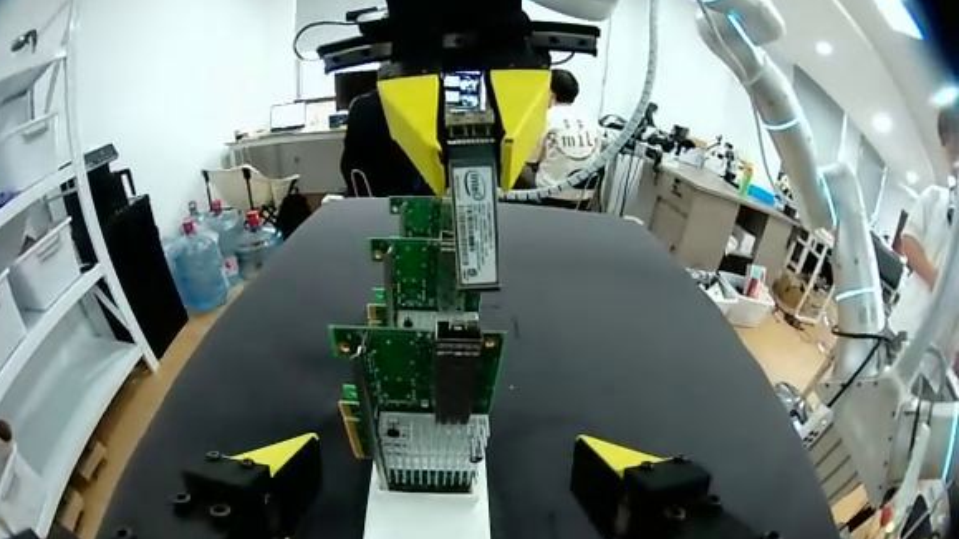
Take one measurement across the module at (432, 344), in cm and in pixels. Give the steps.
Physical size ≈ 6.5 cm
Edge pixels: (333, 344), (502, 344)
Size in the image = 502 - 333 = 169 px
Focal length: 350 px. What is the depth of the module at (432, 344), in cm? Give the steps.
Depth = focal length · physical size / size in the image = 350 · 6.5 / 169 = 13.5 cm
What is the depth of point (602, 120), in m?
2.064
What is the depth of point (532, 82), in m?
0.135
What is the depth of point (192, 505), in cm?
6.0
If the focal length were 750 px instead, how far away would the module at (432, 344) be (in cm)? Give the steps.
Depth = focal length · physical size / size in the image = 750 · 6.5 / 169 = 28.8 cm
